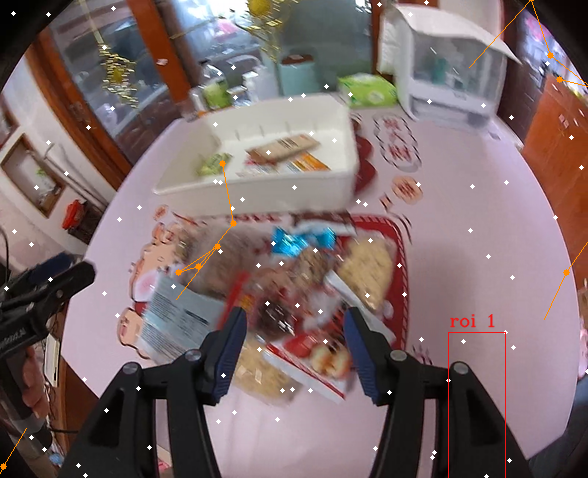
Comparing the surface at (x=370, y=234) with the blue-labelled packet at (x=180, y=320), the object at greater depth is the surface at (x=370, y=234).
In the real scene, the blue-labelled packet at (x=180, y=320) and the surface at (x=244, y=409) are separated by 0.134 m, point to point.
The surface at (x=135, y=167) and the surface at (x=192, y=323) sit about 0.621 m from each other.
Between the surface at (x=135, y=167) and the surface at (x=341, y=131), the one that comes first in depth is the surface at (x=341, y=131).
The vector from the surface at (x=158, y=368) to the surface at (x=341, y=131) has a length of 0.476 m.
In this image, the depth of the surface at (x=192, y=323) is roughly 0.236 m.
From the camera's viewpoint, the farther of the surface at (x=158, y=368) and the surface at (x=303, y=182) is the surface at (x=303, y=182).
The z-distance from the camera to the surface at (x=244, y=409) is 0.216 m.
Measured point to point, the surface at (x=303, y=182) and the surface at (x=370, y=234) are 0.116 m apart.
